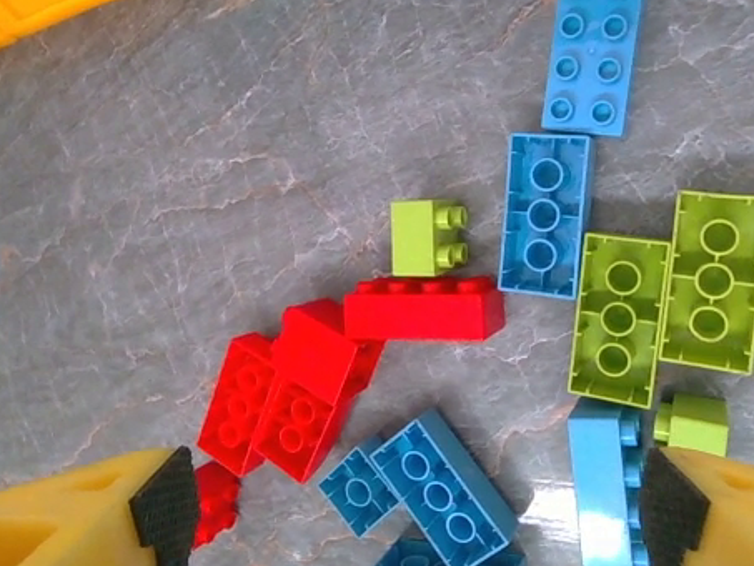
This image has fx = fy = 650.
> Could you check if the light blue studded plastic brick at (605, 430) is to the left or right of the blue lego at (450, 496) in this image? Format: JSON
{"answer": "right"}
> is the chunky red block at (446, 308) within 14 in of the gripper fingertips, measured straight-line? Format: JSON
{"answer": true}
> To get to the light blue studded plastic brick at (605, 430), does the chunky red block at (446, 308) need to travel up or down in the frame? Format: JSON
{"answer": "down"}
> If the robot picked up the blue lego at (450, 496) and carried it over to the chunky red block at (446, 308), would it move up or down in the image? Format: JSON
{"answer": "up"}
